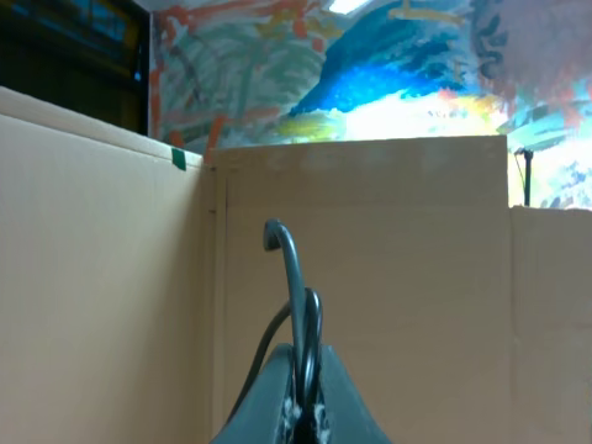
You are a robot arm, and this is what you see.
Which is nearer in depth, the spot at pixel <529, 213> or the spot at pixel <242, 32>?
The spot at pixel <529, 213>

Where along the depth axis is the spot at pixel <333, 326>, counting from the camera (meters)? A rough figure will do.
Around 0.9 meters

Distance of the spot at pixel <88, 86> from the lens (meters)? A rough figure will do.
Around 2.4 meters

